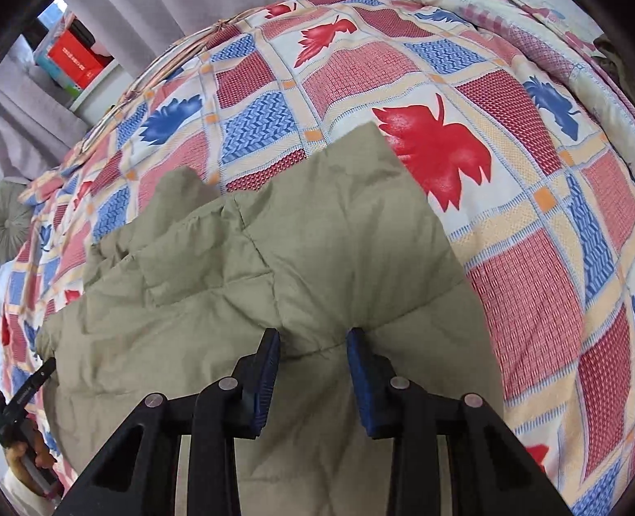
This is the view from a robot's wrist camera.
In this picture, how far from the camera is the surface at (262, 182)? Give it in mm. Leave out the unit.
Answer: 245
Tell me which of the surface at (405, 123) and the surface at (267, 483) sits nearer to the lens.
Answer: surface at (267, 483)
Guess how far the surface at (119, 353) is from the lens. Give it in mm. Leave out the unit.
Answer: 126
